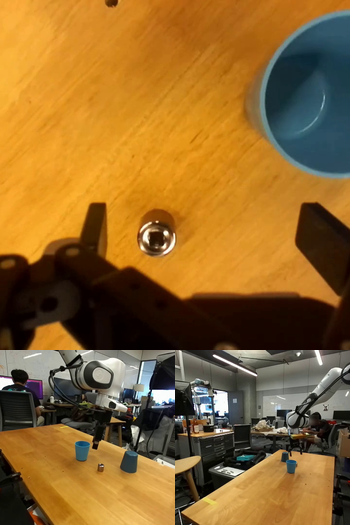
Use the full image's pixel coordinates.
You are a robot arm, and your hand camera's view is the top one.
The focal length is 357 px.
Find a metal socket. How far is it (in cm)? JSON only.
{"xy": [157, 239], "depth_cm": 24.5}
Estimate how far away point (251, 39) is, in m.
0.242
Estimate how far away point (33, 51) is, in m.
0.254
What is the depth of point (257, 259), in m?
0.271
